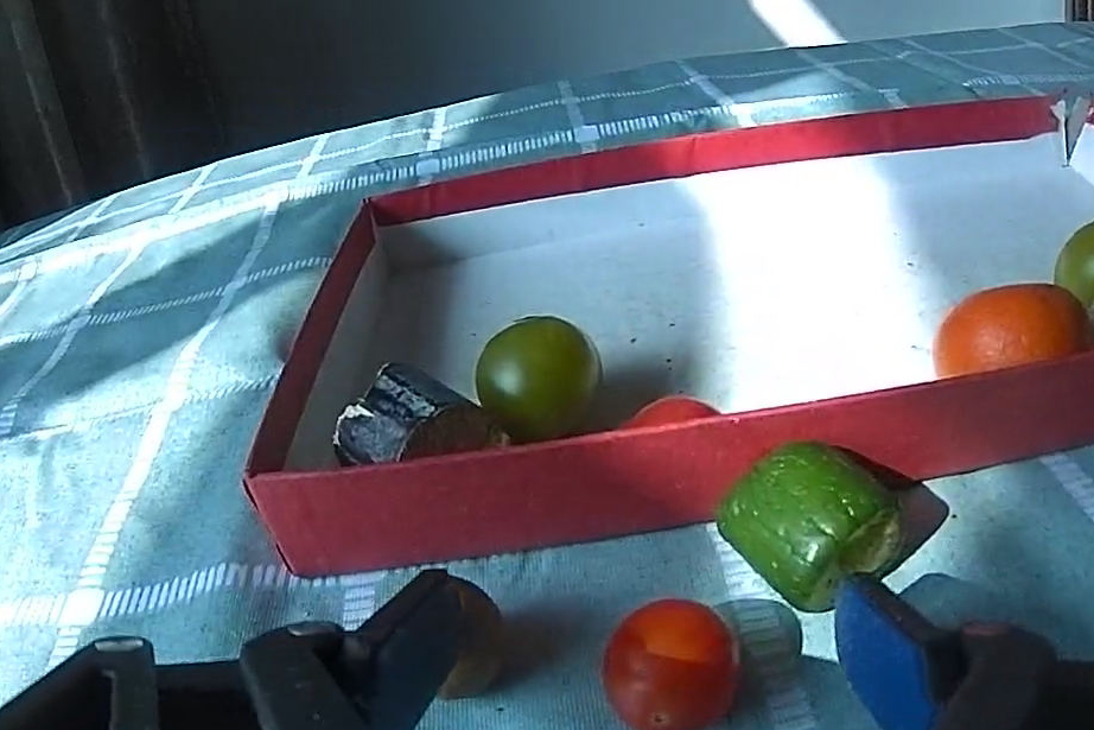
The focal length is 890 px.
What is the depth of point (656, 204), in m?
0.354
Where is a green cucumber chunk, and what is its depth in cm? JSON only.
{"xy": [807, 526], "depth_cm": 17.2}
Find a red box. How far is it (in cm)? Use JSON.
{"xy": [558, 500], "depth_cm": 19.6}
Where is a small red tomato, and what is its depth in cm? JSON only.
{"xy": [670, 411], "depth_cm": 20.8}
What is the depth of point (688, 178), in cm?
35.4
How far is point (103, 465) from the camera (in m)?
0.260
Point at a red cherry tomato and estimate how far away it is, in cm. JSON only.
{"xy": [670, 666], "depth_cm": 15.2}
